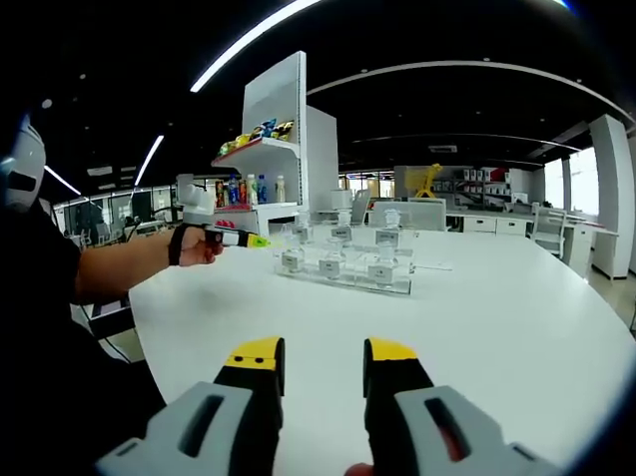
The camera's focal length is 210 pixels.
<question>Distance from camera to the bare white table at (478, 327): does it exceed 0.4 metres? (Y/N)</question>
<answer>N</answer>
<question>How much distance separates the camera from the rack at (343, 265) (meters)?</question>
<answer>About 0.435 metres</answer>
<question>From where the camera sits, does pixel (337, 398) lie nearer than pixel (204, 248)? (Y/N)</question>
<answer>Y</answer>
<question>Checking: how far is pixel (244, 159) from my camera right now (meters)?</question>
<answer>About 1.321 metres</answer>
